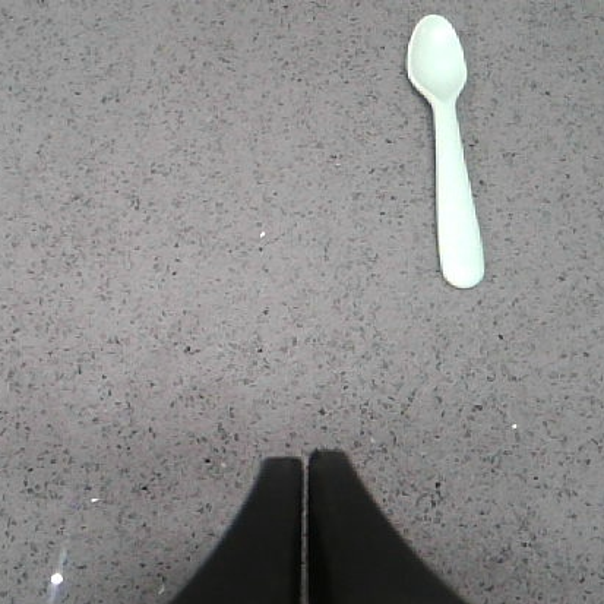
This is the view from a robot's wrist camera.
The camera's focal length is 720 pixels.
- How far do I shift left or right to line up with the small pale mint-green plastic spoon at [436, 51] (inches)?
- My estimate is 3.1 in right.
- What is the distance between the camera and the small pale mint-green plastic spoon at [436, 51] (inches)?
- 15.7 in.
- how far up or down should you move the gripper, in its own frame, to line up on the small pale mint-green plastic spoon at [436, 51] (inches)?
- Move 2.4 in up.
